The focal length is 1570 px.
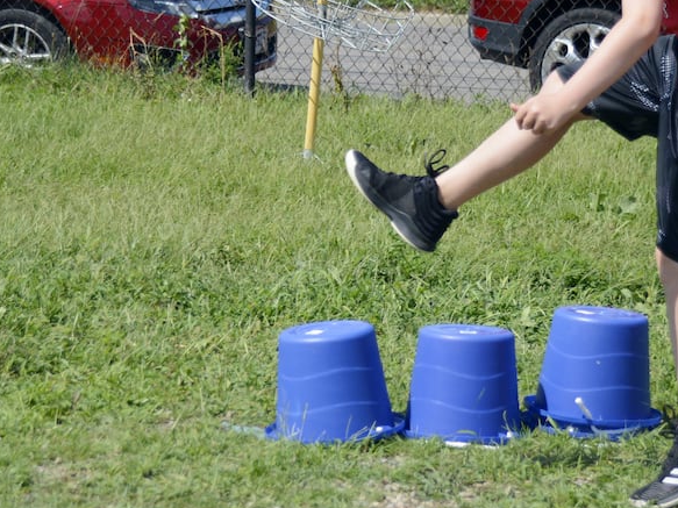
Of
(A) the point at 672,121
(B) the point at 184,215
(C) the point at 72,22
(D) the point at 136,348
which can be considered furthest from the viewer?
(C) the point at 72,22

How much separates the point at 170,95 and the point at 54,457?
518 centimetres

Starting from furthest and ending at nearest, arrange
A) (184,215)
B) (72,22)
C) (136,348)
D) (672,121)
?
(72,22), (184,215), (136,348), (672,121)

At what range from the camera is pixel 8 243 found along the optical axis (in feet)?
22.5

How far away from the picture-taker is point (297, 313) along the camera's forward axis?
6324mm

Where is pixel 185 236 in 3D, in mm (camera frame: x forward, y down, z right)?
(6983, -75, -678)

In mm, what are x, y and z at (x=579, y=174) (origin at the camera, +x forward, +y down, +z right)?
(8173, -411, 1255)

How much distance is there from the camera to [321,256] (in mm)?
6819

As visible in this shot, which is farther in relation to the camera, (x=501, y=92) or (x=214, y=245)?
(x=501, y=92)

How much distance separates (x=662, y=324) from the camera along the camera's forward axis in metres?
6.33

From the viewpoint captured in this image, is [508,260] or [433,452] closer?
[433,452]

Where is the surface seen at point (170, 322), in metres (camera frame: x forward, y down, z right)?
(6.20, 0.27, -0.66)

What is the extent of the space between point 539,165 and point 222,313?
2.66m

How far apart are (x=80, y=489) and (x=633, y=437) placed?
1819 mm

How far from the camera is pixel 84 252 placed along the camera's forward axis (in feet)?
22.3

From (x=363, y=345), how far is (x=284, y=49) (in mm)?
9349

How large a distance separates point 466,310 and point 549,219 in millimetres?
1277

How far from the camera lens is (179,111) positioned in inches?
371

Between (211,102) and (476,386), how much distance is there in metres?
4.99

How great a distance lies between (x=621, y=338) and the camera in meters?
5.18

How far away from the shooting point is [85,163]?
824cm

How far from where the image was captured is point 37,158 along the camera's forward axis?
27.3 feet
